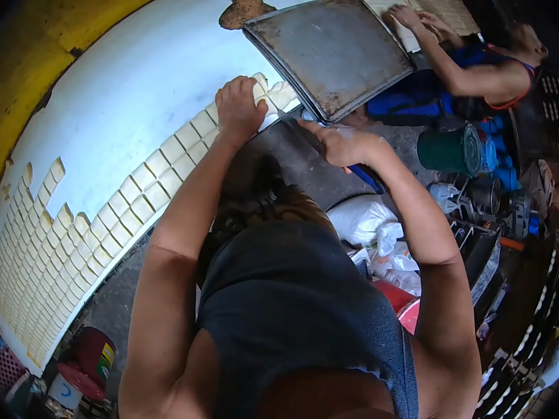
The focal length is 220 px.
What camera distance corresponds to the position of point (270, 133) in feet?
3.983

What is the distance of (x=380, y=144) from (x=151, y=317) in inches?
14.74

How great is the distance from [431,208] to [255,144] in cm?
110.1

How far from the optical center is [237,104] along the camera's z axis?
1.241 ft

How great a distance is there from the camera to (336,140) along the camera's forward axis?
32.0 cm

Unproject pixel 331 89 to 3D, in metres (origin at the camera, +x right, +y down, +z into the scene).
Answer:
(0.122, -0.284, 0.439)

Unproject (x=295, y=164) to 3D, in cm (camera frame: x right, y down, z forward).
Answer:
(9.9, -27.9, 131.0)

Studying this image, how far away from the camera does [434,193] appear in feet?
4.896

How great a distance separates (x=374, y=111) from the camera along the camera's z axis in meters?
0.804

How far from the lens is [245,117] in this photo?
38.6 centimetres

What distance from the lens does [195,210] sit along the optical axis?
1.040 feet

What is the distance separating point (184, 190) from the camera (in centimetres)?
32.1

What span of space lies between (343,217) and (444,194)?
98.9 centimetres

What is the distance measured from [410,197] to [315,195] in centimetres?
113.5

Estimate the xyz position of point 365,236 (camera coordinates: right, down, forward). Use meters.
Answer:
(0.513, 0.159, 1.206)

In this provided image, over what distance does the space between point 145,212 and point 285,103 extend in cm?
40.5

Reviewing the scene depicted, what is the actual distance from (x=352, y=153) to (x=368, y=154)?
2.6 cm

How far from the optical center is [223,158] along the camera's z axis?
364 millimetres
